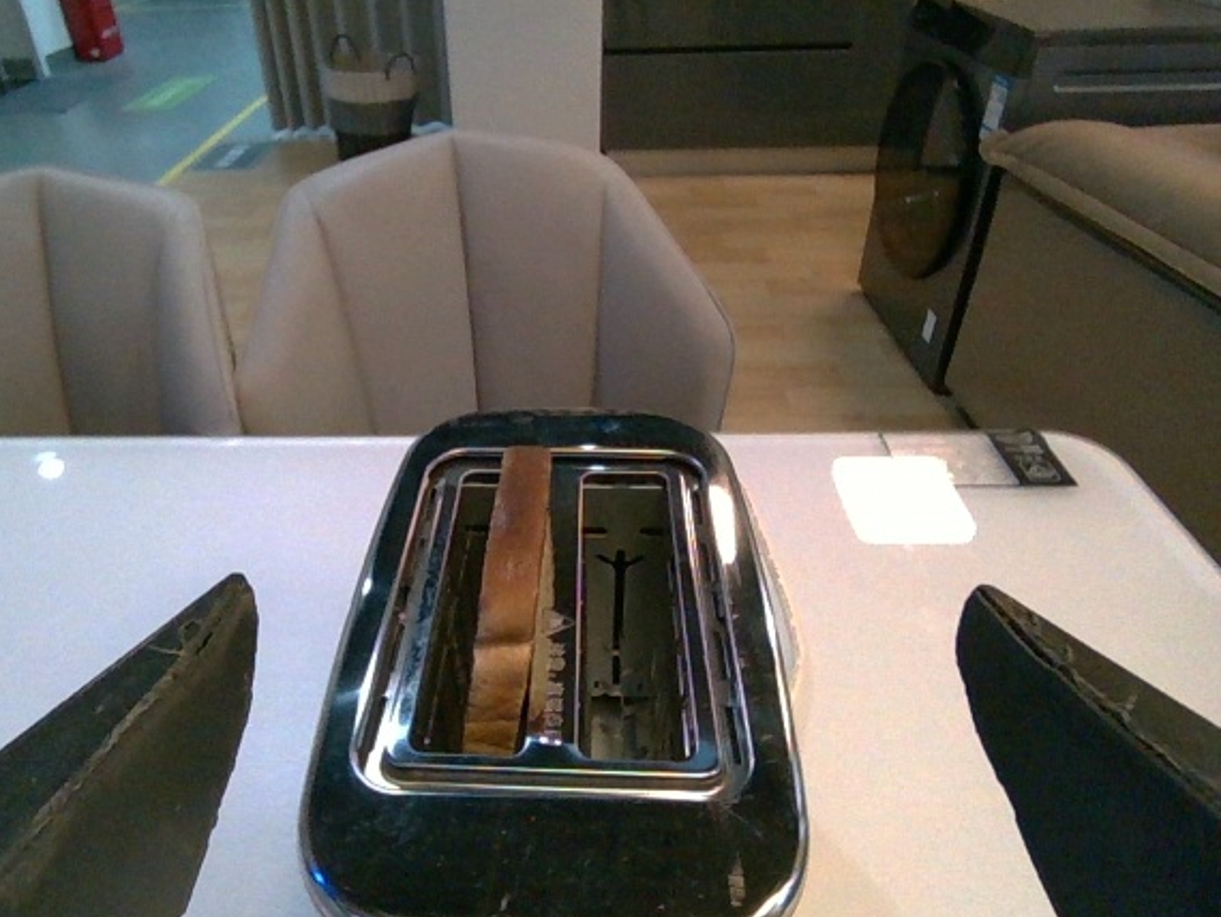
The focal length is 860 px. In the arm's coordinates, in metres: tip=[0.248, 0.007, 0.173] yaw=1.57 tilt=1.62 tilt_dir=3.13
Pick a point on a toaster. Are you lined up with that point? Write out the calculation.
Toaster: at (558, 690)
Going straight down, the gripper lands: below the picture
Gap right in the picture ~ -0.005 m
Gap up in the picture ~ 0.125 m
Picture right, in the arm's axes = (cos(yaw), sin(yaw)) = (cos(1.57), sin(1.57)) = (0.001, 1.000)
Picture up, in the arm's axes = (-sin(yaw), cos(yaw)) = (-1.000, 0.001)
Move = gap right * picture right + gap up * picture up = -0.005 * (0.001, 1.000) + 0.125 * (-1.000, 0.001) = (-0.125, -0.005) m
New position = tip + move = (0.248, 0.007) + (-0.125, -0.005) = (0.123, 0.002) m
Length of the move = sqrt((-0.125)**2 + (-0.005)**2) = 0.125 m
Lined up (within 0.02 m)? 0.125 >= 0.02, so no
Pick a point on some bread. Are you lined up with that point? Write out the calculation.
Bread: at (510, 590)
Going straight down, the gripper lands: below the picture
Gap right in the picture ~ -0.019 m
Gap up in the picture ~ 0.139 m
Picture right, in the arm's axes = (cos(yaw), sin(yaw)) = (cos(1.57), sin(1.57)) = (0.001, 1.000)
Picture up, in the arm's axes = (-sin(yaw), cos(yaw)) = (-1.000, 0.001)
Move = gap right * picture right + gap up * picture up = -0.019 * (0.001, 1.000) + 0.139 * (-1.000, 0.001) = (-0.139, -0.019) m
New position = tip + move = (0.248, 0.007) + (-0.139, -0.019) = (0.109, -0.012) m
Length of the move = sqrt((-0.139)**2 + (-0.019)**2) = 0.140 m
Lined up (within 0.02 m)? 0.140 >= 0.02, so no
